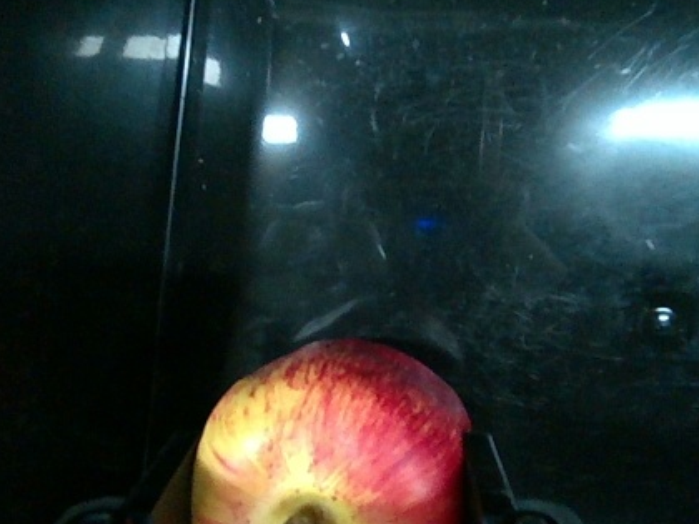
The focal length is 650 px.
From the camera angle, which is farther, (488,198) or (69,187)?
(488,198)

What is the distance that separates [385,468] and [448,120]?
10.1cm

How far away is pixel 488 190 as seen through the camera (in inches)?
7.28

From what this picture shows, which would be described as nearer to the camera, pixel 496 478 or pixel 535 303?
pixel 496 478

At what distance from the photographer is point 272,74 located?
0.629 feet

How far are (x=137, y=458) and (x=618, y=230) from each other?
0.521 feet

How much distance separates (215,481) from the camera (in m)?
0.139

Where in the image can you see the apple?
(328, 491)

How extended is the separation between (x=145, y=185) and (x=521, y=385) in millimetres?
123

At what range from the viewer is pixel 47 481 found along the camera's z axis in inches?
6.29

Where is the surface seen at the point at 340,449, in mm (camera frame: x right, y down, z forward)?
(-2, 39, 134)

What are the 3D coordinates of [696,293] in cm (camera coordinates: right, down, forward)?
(9.8, 0.9, 17.8)

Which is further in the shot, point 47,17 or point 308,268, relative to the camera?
point 308,268

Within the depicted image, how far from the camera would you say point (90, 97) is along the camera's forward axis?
154mm

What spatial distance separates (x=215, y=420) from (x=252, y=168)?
0.080 meters

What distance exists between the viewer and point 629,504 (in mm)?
185

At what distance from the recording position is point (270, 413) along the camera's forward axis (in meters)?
0.140

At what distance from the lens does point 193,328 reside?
201 millimetres
